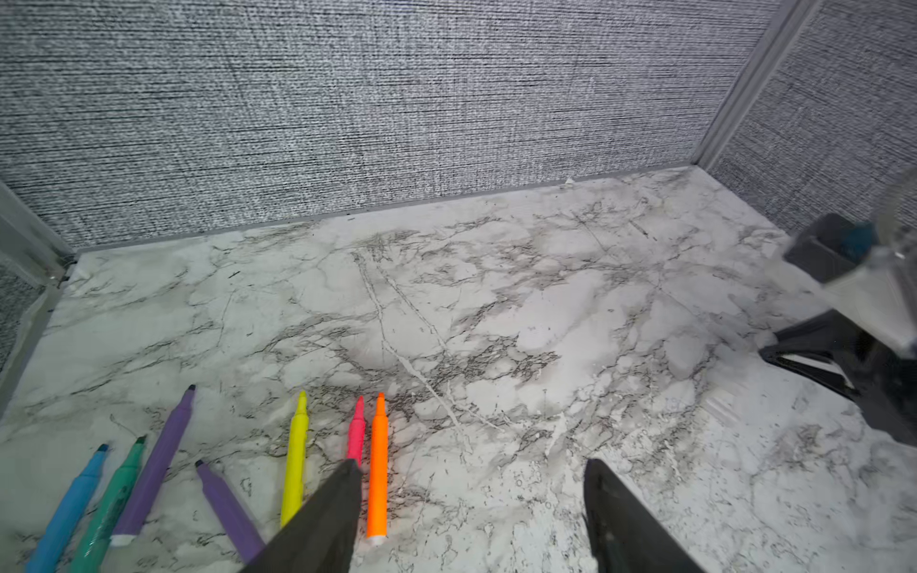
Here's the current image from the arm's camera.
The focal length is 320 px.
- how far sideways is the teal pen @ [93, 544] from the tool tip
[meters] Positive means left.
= 0.285
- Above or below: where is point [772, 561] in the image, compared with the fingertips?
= Below
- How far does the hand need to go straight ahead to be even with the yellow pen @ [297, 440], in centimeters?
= 14.1
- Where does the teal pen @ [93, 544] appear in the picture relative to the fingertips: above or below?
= Below
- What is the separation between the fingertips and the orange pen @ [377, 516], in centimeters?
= 22.6
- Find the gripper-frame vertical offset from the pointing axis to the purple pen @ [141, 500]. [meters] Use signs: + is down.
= 0.170
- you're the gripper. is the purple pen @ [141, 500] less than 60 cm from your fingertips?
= Yes
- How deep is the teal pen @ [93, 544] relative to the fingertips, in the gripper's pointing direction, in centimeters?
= 7.4
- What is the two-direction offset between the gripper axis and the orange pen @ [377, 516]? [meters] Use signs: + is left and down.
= [0.077, 0.189]
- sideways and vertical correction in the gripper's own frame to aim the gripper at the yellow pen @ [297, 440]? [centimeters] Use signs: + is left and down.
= [15.6, 15.7]
